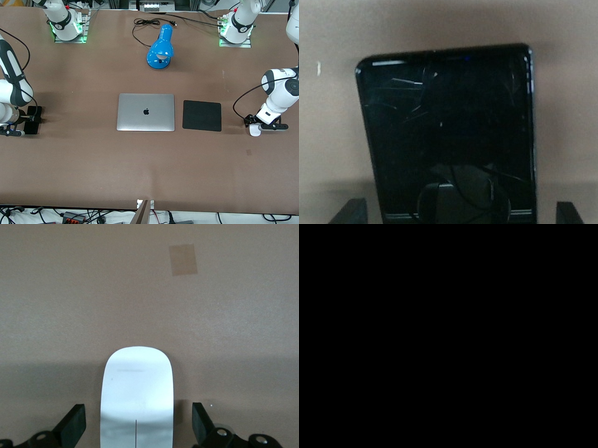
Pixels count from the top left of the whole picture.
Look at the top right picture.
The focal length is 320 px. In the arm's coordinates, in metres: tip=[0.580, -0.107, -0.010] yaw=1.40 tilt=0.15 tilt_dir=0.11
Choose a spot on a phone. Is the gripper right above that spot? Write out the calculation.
Phone: pixel (450, 173)
Where the gripper would land: (464, 208)
Offset right in the image ≈ -0.004 m
Offset up in the image ≈ 0.032 m
Image right, in the arm's axes = (cos(yaw), sin(yaw)) = (cos(1.40), sin(1.40)) = (0.170, 0.985)
Image up, in the arm's axes = (-sin(yaw), cos(yaw)) = (-0.985, 0.170)
Move = offset right × image right + offset up × image up = -0.004 × (0.170, 0.985) + 0.032 × (-0.985, 0.170) = (-0.032, 0.002) m
Goal = tip + move = (0.580, -0.107) + (-0.032, 0.002) = (0.548, -0.105) m
Distance to move = √((-0.032)² + 0.002²) = 0.032 m
Lined up (within 0.02 m)? 0.032 ≥ 0.02, so no
